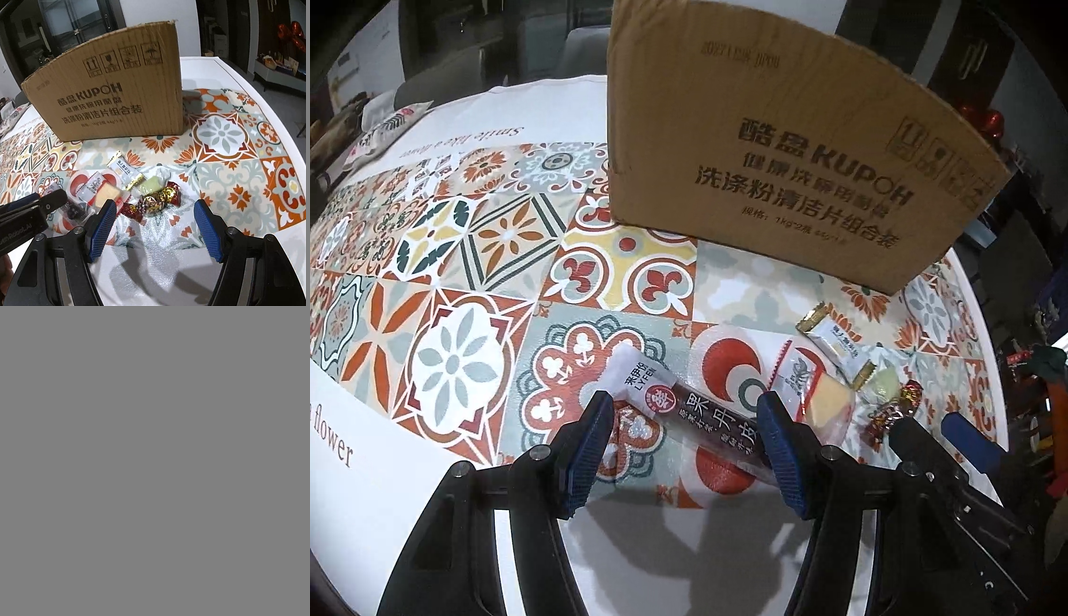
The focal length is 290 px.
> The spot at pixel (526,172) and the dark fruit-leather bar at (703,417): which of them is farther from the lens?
The spot at pixel (526,172)
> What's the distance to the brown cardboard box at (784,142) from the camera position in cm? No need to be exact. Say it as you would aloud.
Eleven centimetres
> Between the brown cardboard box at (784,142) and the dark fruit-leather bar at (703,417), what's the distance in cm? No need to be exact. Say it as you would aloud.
Thirteen centimetres
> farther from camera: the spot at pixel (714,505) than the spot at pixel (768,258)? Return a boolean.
False
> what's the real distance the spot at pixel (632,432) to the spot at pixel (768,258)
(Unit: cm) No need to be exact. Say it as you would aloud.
Fourteen centimetres
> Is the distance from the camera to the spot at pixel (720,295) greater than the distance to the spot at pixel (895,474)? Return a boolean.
True
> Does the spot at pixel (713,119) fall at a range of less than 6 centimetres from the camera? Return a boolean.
False
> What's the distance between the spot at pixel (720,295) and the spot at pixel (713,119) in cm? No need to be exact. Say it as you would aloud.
Ten centimetres
